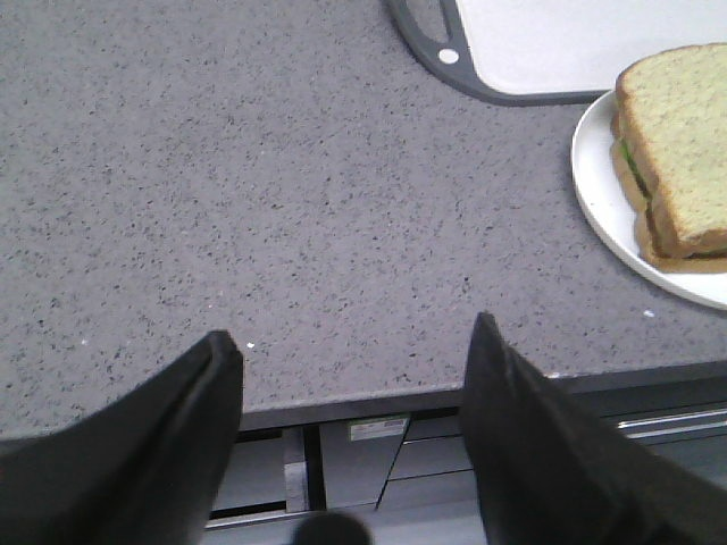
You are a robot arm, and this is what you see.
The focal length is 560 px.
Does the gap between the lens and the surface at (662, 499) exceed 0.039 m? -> Yes
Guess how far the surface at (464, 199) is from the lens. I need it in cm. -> The camera is 36.2 cm from the surface at (464, 199).
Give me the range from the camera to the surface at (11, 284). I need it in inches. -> 12.7 in from the camera.
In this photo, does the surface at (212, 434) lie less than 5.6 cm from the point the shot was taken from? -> No
